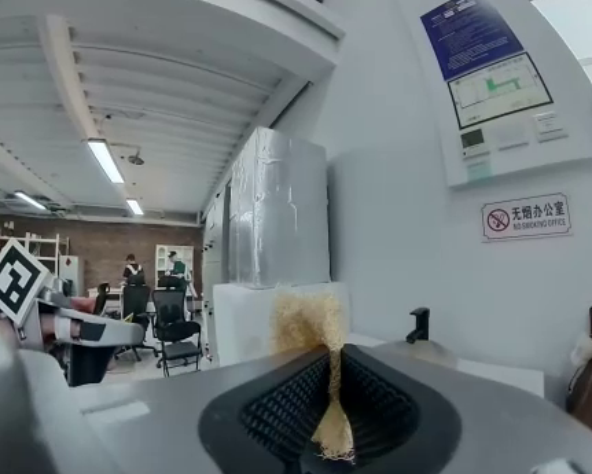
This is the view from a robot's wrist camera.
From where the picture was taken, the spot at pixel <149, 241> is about 477.9cm away.
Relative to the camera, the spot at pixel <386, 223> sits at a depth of 76.5cm.
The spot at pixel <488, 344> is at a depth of 39.7cm.
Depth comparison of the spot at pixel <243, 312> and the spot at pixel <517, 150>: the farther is the spot at pixel <243, 312>.
